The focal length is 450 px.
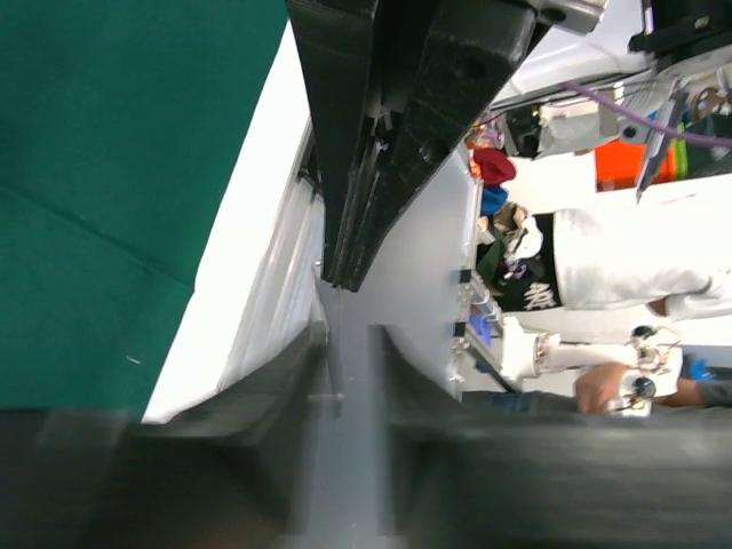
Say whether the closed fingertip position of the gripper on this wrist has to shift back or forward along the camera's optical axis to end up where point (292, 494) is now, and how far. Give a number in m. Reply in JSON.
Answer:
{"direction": "back", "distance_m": 0.058}

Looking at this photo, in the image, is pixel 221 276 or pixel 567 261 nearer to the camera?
pixel 221 276

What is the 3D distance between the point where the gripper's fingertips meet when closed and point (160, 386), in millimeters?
252

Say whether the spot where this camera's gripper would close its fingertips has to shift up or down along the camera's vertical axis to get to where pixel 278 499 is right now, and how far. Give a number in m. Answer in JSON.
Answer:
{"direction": "down", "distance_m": 0.021}

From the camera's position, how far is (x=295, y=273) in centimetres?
49.0

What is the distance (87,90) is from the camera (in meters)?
0.31

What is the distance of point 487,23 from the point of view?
98 millimetres

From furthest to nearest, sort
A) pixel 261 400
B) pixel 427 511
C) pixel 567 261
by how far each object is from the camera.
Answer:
1. pixel 567 261
2. pixel 261 400
3. pixel 427 511

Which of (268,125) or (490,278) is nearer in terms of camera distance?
(268,125)

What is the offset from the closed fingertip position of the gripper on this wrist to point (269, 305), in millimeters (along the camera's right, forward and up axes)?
(-89, 301, -9)

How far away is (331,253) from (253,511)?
12.0 cm

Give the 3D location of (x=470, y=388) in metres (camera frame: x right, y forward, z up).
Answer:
(0.250, 1.048, -0.253)

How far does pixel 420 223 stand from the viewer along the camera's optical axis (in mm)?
780

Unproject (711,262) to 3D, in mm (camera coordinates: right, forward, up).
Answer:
(977, 1246, 48)

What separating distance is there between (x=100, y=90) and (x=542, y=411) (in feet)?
3.53

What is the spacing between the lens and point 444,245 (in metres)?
0.87

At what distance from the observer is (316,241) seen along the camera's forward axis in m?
0.53

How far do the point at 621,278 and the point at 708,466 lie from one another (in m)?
1.53

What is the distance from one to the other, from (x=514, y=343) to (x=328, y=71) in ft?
3.47

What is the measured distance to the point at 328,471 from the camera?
51.4cm

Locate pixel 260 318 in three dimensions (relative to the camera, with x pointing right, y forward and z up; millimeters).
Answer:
(-101, 438, -38)

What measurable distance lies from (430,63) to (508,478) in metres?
0.10

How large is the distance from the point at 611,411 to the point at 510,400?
0.26 meters

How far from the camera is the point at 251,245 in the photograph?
1.424ft

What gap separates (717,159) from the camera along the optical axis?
222.5 cm

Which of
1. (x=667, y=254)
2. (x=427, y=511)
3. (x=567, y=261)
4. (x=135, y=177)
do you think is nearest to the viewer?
(x=427, y=511)

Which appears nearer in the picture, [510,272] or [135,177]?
[135,177]
